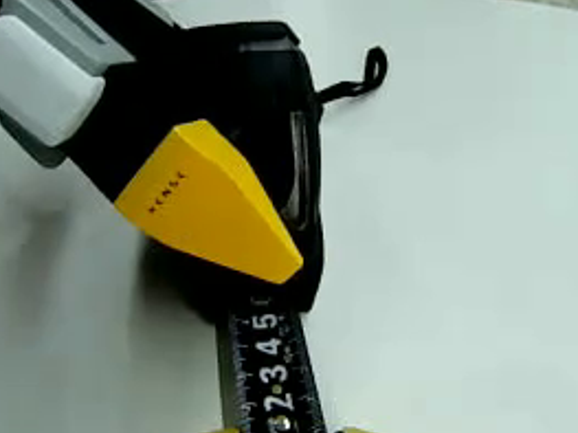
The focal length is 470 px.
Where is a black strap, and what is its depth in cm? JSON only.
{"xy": [376, 60], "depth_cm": 31.1}
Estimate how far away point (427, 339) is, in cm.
15.4
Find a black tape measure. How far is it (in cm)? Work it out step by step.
Pixel: (264, 335)
Edge pixels: (235, 400), (313, 383)
Size in the image = √((313 - 235)² + (400 - 383)²) = 80 px
True size ≈ 2.2 cm
Distance from the camera = focal length × true size / size in the image = 470 × 2.2 / 80 = 12.9 cm
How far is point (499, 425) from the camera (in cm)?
12.8
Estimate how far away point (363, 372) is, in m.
0.144
